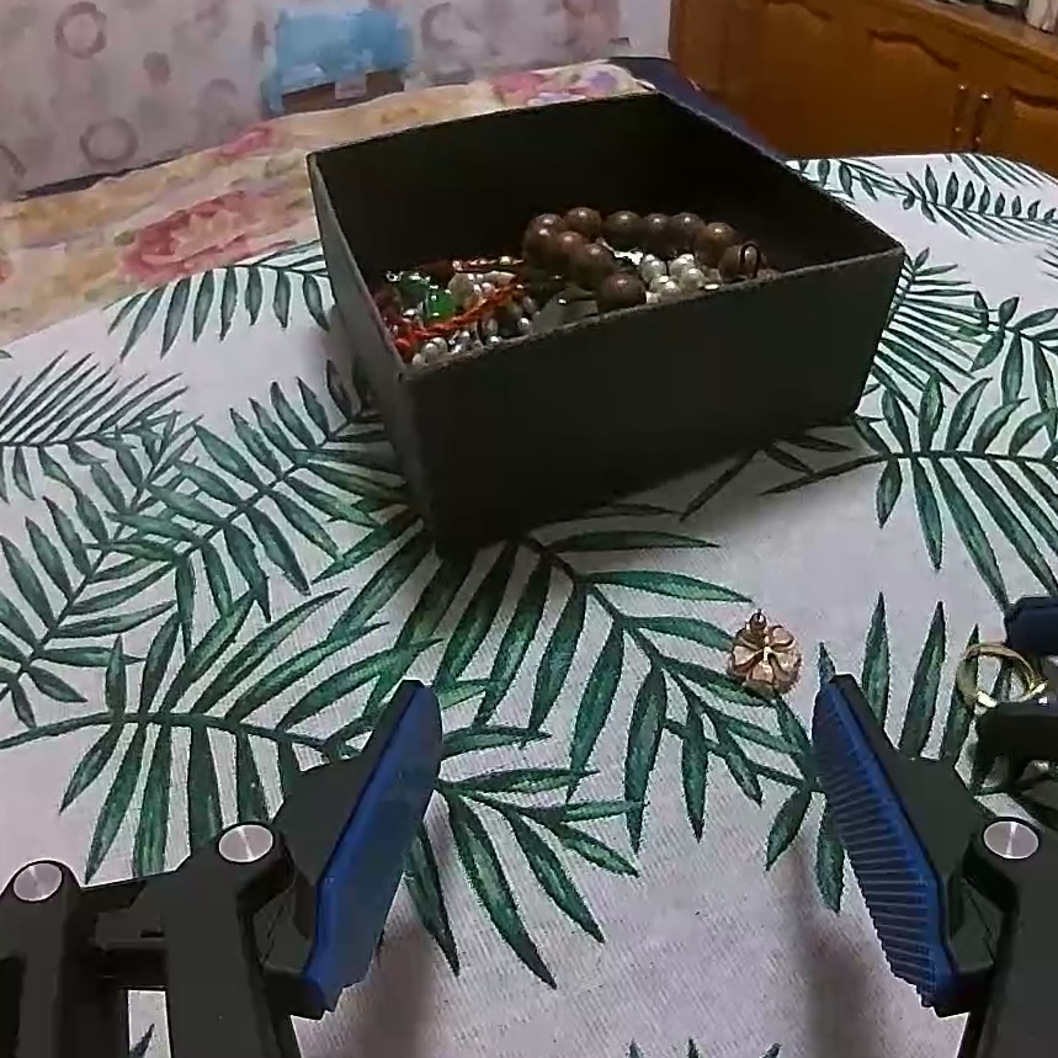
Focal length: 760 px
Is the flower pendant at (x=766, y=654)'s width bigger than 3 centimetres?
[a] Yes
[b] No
b
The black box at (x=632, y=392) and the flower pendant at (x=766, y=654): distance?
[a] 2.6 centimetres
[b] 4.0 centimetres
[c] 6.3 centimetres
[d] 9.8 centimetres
c
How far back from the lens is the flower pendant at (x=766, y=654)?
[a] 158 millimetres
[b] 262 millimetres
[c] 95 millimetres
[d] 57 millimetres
a
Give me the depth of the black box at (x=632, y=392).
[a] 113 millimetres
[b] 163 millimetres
b
